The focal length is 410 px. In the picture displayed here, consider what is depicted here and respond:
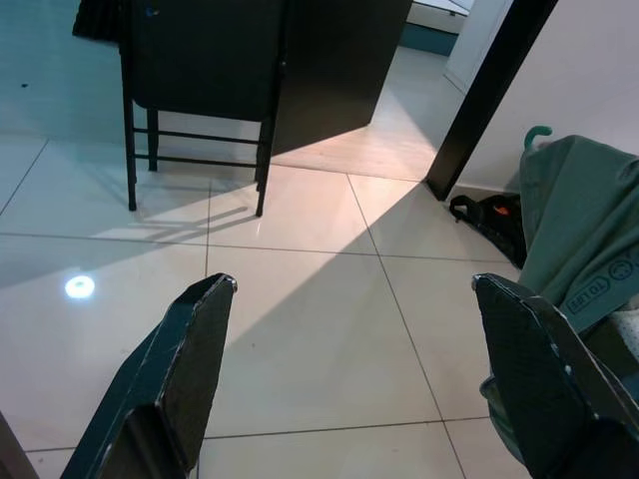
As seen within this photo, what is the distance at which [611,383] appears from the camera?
6.8cm

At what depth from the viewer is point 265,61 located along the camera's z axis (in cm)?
101.8

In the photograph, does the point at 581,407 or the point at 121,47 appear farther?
the point at 121,47

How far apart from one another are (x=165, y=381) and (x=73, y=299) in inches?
39.15

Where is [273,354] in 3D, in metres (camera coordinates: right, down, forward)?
(-0.112, 0.263, 0.930)

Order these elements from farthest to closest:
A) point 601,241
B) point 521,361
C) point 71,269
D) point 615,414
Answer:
point 71,269, point 601,241, point 521,361, point 615,414

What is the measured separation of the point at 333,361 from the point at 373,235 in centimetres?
51.2

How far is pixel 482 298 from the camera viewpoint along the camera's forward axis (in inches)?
4.22

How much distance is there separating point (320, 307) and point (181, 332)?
995 mm

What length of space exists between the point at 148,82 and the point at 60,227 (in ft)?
1.422

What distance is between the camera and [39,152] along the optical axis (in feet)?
4.026

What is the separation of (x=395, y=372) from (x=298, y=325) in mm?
260

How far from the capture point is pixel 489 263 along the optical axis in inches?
54.77

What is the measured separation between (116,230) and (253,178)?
487mm

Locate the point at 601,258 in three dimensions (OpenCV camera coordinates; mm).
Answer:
(207, 15, 303)

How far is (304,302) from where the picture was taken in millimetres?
1062

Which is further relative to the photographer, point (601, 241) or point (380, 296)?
point (380, 296)

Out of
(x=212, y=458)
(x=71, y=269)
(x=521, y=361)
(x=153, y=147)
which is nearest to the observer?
(x=521, y=361)

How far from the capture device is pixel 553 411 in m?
0.073

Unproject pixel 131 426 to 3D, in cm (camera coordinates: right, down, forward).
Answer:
(-3.0, 2.9, 6.4)

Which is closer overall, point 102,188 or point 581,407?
point 581,407

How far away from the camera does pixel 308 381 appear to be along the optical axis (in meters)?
0.905

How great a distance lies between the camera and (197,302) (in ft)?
0.291
